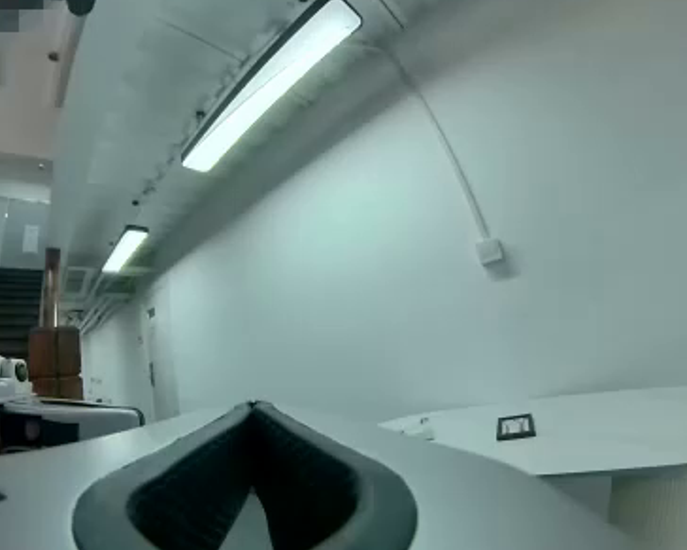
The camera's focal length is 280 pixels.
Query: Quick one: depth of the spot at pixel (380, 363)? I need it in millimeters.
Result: 1360 millimeters
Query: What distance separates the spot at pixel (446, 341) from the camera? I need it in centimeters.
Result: 119.7 centimeters
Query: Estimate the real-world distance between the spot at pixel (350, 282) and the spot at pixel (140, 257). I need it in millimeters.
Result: 2993 millimeters
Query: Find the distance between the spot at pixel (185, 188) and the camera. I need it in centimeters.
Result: 201.7 centimeters
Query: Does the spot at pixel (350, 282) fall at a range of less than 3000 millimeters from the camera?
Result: yes
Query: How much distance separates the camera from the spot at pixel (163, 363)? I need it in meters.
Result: 2.806 meters
